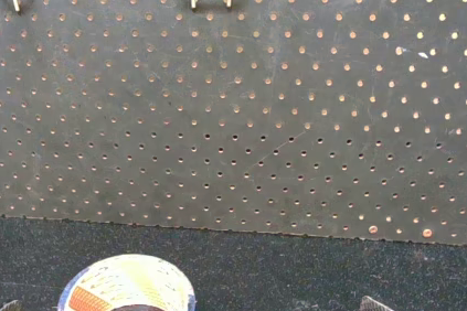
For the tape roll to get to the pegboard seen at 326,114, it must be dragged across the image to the right.
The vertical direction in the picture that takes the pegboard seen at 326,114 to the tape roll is down.
